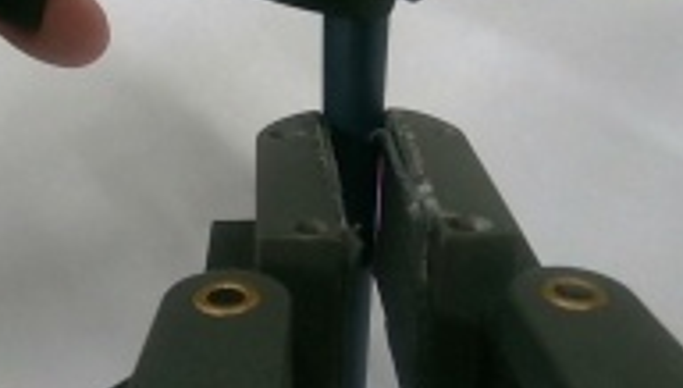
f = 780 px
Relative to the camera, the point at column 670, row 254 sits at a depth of 16.0 cm.
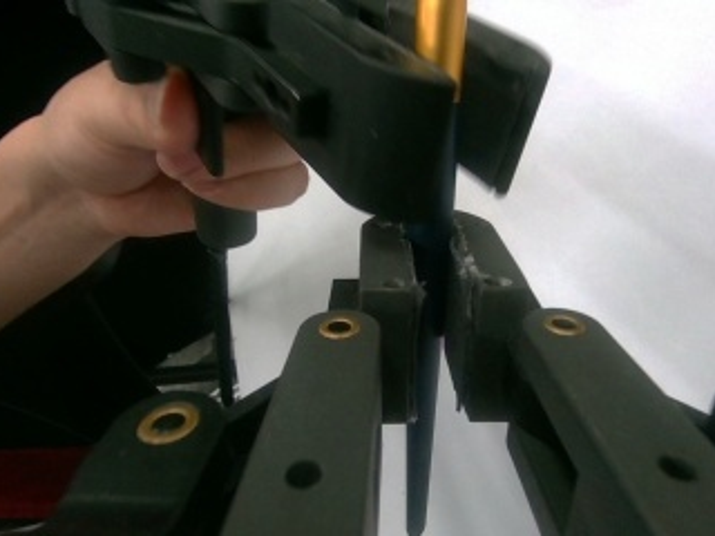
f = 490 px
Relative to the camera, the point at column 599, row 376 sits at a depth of 6.1 cm.
